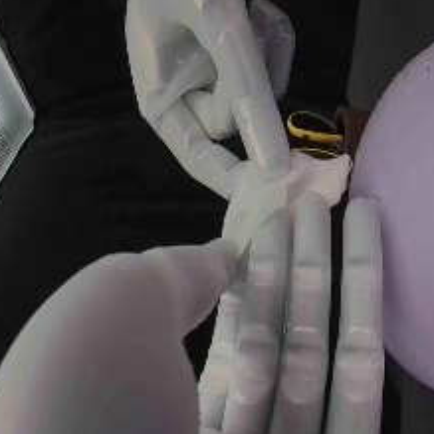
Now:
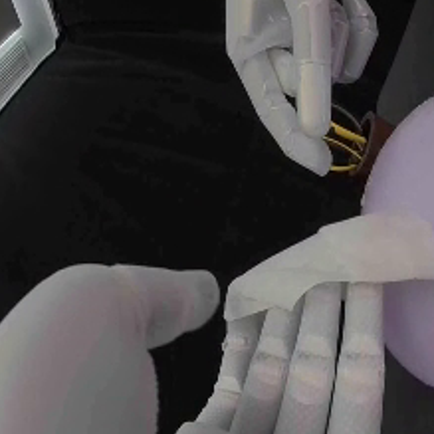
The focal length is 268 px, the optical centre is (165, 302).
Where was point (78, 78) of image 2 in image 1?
[58, 153]
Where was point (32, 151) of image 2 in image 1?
[24, 234]
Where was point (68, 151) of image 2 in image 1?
[57, 227]
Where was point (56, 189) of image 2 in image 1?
[51, 266]
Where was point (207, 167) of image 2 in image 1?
[193, 210]
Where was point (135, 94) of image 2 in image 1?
[114, 155]
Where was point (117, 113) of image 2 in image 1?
[100, 179]
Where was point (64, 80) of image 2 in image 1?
[45, 157]
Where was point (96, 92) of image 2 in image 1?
[76, 162]
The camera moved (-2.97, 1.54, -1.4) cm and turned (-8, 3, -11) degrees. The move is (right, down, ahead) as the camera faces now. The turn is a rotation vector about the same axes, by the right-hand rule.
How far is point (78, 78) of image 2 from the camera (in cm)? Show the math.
In image 1: (58, 153)
Lens distortion: too large to triangulate
Estimated depth ≈ 100.6 cm
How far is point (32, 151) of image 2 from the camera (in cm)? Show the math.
In image 1: (24, 234)
Lens distortion: too large to triangulate
Estimated depth ≈ 94.0 cm
